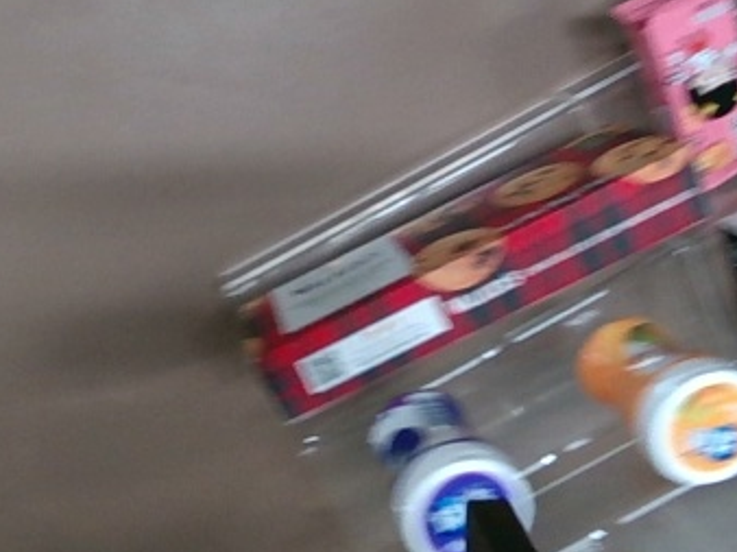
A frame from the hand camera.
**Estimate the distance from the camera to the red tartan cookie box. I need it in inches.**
15.9 inches.

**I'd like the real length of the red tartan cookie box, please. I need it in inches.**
9.0 inches.

